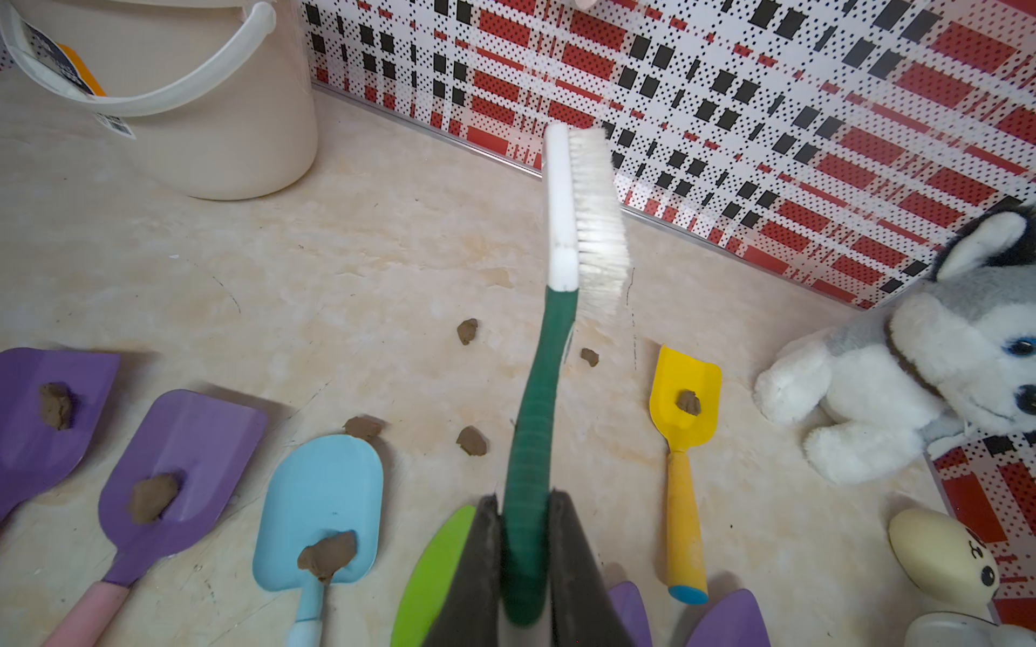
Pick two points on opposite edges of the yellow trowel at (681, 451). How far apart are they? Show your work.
Actual span: about 20.0 cm
Opposite edges: (673, 596), (687, 356)
Span in pixels = sqrt((687 - 673)^2 + (596 - 356)^2) = 240 px
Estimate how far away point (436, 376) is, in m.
0.322
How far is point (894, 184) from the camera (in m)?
0.460
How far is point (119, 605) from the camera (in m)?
0.200
